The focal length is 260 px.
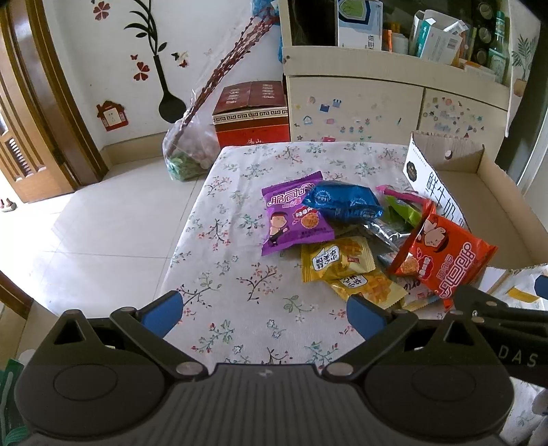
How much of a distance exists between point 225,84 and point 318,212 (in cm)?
74.2

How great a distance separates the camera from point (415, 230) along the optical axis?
0.236m

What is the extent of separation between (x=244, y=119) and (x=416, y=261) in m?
0.581

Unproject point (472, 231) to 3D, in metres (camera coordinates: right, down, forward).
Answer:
(0.320, -0.006, 0.299)

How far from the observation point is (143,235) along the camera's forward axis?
2.600ft

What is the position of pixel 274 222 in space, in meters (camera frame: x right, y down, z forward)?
(0.011, -0.017, 0.328)

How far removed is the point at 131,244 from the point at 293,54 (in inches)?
29.03

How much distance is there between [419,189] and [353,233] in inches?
6.27

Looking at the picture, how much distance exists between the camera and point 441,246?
22.1cm

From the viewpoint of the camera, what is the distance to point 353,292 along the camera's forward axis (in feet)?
0.839

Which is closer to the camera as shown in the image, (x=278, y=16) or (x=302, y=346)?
(x=302, y=346)

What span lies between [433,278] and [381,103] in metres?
0.352

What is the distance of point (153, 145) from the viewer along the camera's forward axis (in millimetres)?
1071

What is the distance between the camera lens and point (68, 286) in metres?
0.688

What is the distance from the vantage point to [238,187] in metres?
0.428

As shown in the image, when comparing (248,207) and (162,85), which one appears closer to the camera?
(248,207)

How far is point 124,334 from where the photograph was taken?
74 mm

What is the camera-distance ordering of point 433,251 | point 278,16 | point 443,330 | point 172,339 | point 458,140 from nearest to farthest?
point 443,330 < point 433,251 < point 172,339 < point 458,140 < point 278,16

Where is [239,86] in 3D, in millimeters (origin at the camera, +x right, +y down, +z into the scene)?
(-90, -515, 773)

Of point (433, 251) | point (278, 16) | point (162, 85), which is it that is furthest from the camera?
point (162, 85)

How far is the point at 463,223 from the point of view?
9.49 inches

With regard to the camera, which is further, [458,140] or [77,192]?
[77,192]

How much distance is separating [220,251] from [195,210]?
0.344ft
